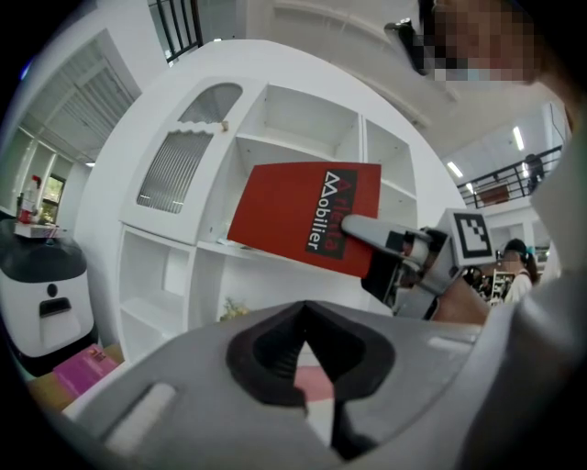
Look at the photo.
Operator: The red cover located at (293, 215) and point (423, 219): distance? Answer in a sentence.
Robot: That's roughly 40.1 in.
Operator: What's the depth of the red cover located at (293, 215) in this frame? Tell me briefly.
Robot: Somewhere near 7.9 in.
Operator: Could you check if point (423, 219) is closer to the camera than 70 in?
Robot: Yes.
